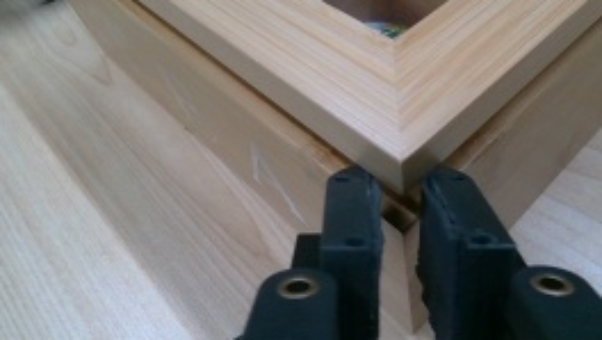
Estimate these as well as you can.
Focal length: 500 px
[INFO] pixel [288, 197] / pixel [489, 158] distance (inches): 3.2
[INFO] pixel [422, 320] / pixel [233, 174] distance (inches): 4.0
[INFO] pixel [263, 42] / pixel [402, 101] distance (inches): 1.4
[INFO] camera range to pixel [233, 174] (inches): 8.6
